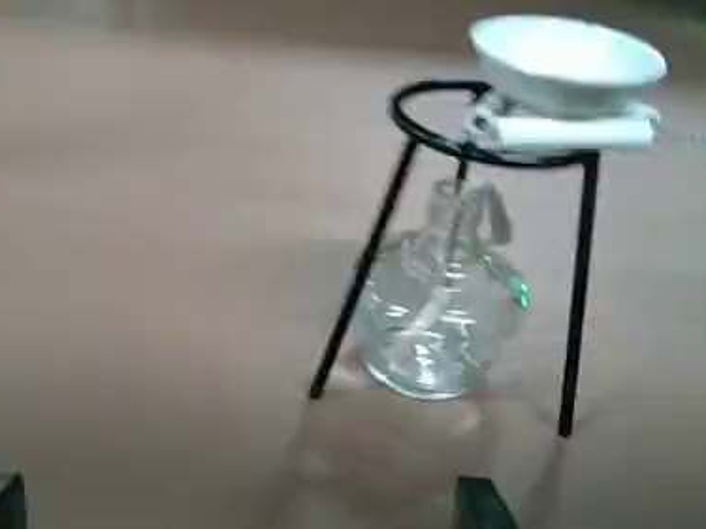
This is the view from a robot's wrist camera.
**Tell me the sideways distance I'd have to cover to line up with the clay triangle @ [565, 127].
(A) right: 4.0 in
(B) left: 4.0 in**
(A) right: 4.0 in

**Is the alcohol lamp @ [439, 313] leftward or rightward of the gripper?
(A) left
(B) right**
(B) right

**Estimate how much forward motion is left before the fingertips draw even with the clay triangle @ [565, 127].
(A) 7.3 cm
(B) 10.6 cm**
(B) 10.6 cm

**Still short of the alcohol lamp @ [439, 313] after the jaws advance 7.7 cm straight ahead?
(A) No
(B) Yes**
(B) Yes

